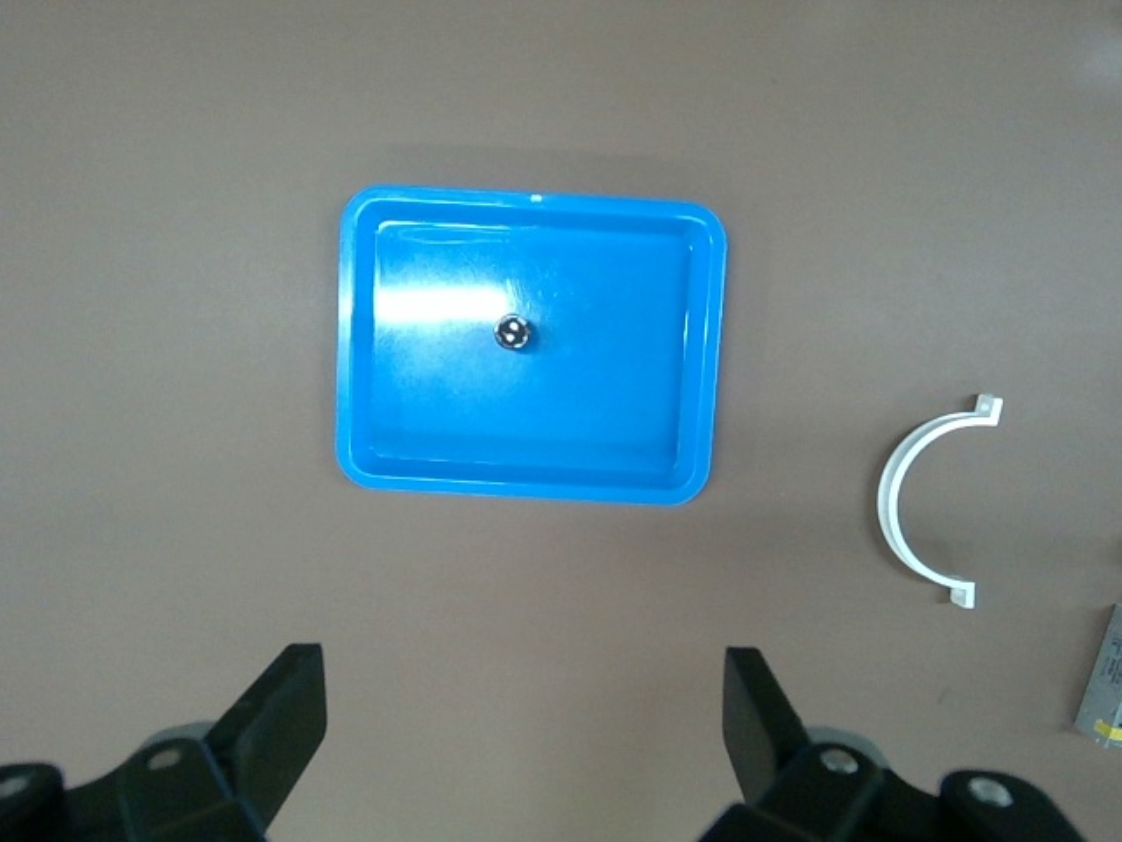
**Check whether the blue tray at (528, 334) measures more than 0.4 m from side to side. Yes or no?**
No

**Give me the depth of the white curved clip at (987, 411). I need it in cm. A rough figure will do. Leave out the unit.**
61

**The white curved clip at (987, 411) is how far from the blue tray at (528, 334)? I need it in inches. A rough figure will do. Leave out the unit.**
17

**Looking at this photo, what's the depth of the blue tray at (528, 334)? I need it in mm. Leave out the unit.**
574

